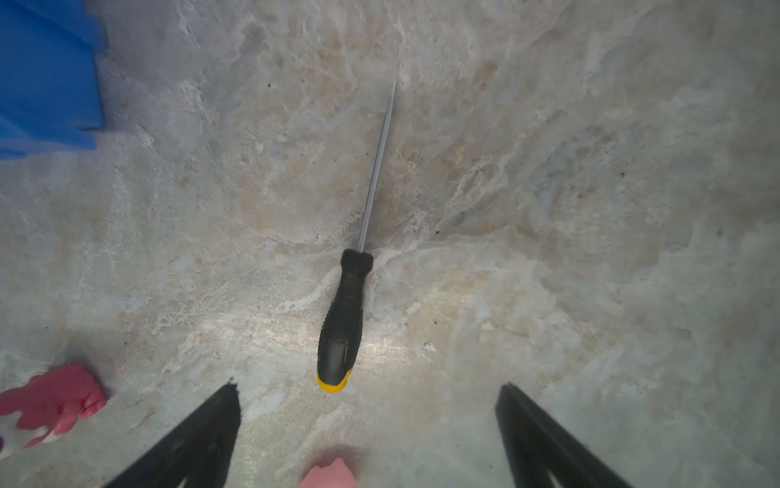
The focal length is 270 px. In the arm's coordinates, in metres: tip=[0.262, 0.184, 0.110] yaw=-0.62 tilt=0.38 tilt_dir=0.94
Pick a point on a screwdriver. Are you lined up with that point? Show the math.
Screwdriver: at (339, 334)
Where the gripper would land: (380, 308)
Error right in the picture: about -0.026 m
Error up in the picture: about -0.007 m
Picture right, in the arm's axes = (cos(yaw), sin(yaw)) = (cos(-0.62), sin(-0.62)) = (0.814, -0.581)
Picture up, in the arm's axes = (-sin(yaw), cos(yaw)) = (0.581, 0.814)
Move = error right * picture right + error up * picture up = -0.026 * (0.814, -0.581) + (-0.007) * (0.581, 0.814) = (-0.025, 0.009) m
New position = tip + move = (0.262, 0.184) + (-0.025, 0.009) = (0.237, 0.193) m
Length of the move = sqrt((-0.025)^2 + 0.009^2) = 0.027 m
Lined up (within 0.02 m)? 0.027 >= 0.02, so no
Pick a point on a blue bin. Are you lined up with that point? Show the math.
Blue bin: at (61, 46)
Where the gripper would land: (380, 308)
Error right in the picture: about -0.177 m
Error up in the picture: about 0.146 m
Picture right, in the arm's axes = (cos(yaw), sin(yaw)) = (cos(-0.62), sin(-0.62)) = (0.814, -0.581)
Picture up, in the arm's axes = (-sin(yaw), cos(yaw)) = (0.581, 0.814)
Move = error right * picture right + error up * picture up = -0.177 * (0.814, -0.581) + 0.146 * (0.581, 0.814) = (-0.059, 0.222) m
New position = tip + move = (0.262, 0.184) + (-0.059, 0.222) = (0.203, 0.406) m
Length of the move = sqrt((-0.059)^2 + 0.222^2) = 0.230 m
Lined up (within 0.02 m)? 0.230 >= 0.02, so no
